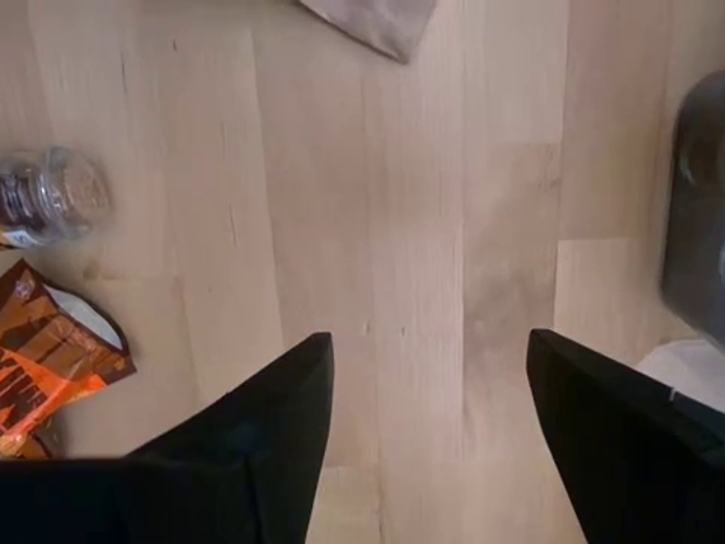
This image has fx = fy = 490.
Prompt: moving the gripper 40 millimetres forward: do the fingertips end up short of the small brown jar near <8, 200>?
A: Yes B: No
Response: A

Prompt: Moving 70 millimetres along the pointing direction, do the gripper's fingertips overshoot the orange crinkly packet near <15, 355>?
A: No B: Yes
Response: A

Prompt: what side of the small brown jar near <8, 200> is the gripper on, horizontally speaking, in this image?
A: left B: right
Response: B

Prompt: Which lateral side of the orange crinkly packet near <15, 355>, as seen in the photo, are the fingertips on?
A: left B: right
Response: B

Prompt: Looking at the photo, should the gripper move up or down to increase its distance from the small brown jar near <8, 200>?
A: down B: up
Response: A

